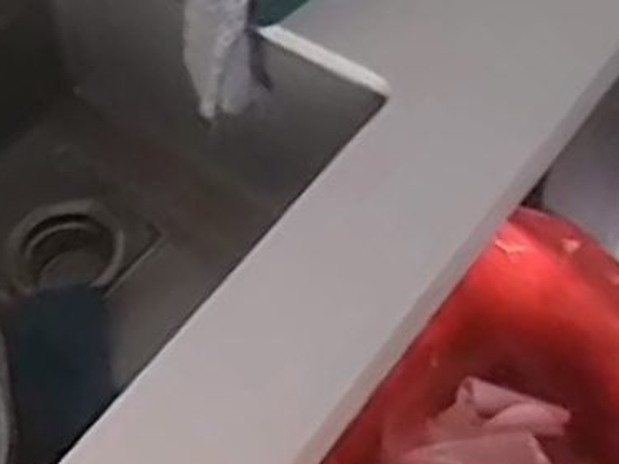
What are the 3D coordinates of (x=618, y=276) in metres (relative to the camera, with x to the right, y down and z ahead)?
(0.199, 0.028, 0.794)

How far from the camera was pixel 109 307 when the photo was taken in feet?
3.26

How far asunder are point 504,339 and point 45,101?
0.46 m

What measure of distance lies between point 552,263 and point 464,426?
0.12 m

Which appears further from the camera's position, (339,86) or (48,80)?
(48,80)

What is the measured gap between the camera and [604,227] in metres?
1.47

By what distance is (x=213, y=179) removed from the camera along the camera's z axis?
1.04 m

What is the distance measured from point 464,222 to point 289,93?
0.18 m

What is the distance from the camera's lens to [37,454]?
0.91 metres

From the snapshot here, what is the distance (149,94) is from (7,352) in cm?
28.8

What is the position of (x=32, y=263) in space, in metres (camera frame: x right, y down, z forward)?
(-0.246, 0.028, 1.041)

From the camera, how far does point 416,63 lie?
0.81m

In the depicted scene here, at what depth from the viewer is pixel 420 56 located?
2.662ft

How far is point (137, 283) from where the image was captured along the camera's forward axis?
3.304ft

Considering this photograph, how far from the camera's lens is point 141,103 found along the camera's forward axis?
110.0 centimetres

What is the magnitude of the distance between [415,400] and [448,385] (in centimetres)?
2.6

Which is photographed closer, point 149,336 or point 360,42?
point 360,42

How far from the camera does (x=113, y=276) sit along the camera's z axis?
3.320 feet

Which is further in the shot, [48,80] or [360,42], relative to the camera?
[48,80]

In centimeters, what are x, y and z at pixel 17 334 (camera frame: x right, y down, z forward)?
(-24.0, 8.4, 96.4)

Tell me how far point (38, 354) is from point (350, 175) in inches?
12.57
